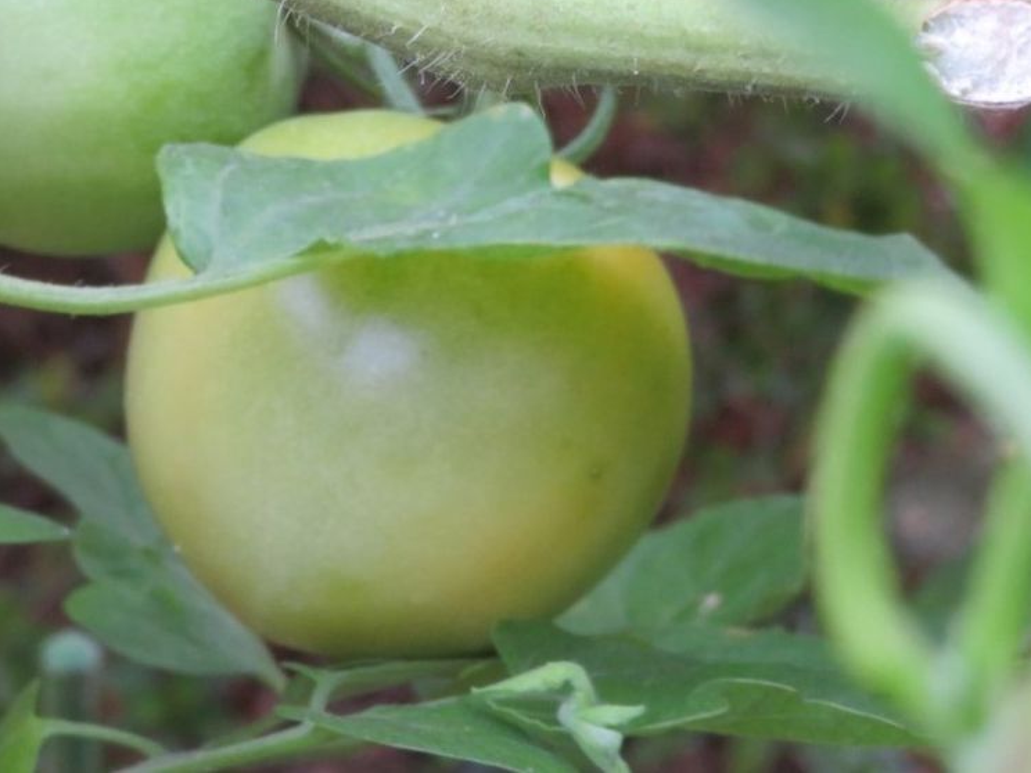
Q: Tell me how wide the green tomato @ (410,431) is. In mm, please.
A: 66 mm
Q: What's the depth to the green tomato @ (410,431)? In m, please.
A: 0.332 m
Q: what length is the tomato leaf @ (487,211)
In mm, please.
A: 85 mm
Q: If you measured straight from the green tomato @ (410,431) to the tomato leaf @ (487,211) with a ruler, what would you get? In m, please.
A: 0.044 m
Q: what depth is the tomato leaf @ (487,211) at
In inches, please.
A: 11.7 in
